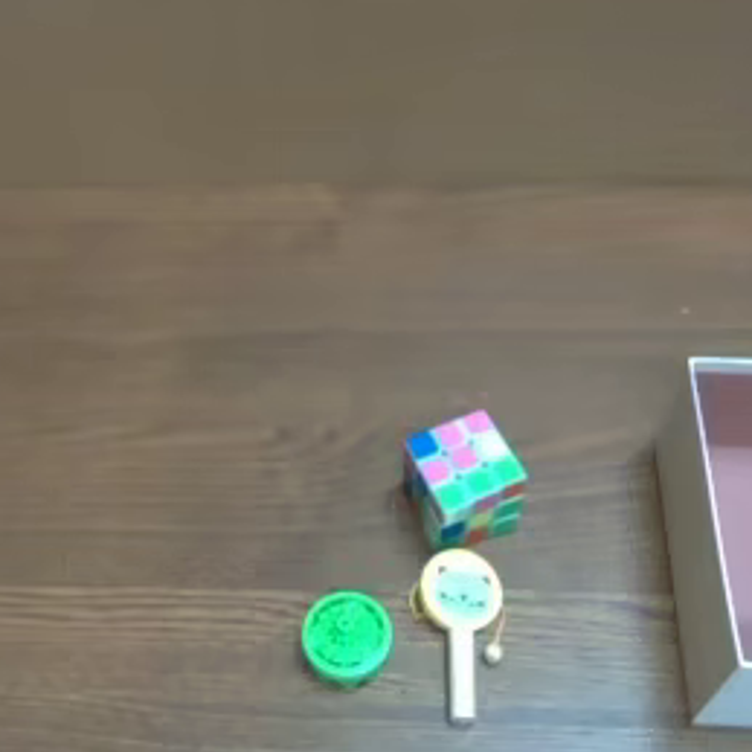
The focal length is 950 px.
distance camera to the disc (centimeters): 53.9
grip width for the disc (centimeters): 5.1
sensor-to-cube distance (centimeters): 55.8
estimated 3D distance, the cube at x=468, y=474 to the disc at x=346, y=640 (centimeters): 12.0
